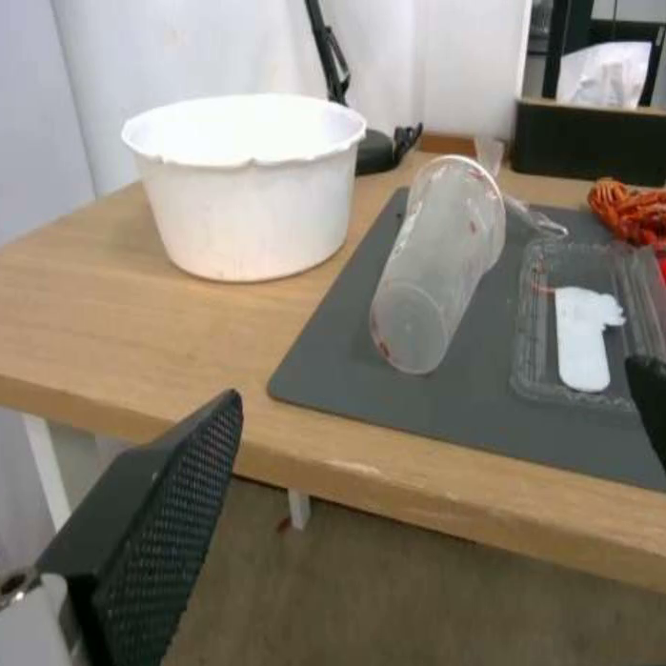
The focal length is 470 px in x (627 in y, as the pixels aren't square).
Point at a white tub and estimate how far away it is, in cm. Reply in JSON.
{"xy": [248, 174], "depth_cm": 36.6}
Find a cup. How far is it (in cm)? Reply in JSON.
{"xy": [448, 244], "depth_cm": 32.9}
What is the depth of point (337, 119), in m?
0.52
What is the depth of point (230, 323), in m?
0.38
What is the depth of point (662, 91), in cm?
245.7
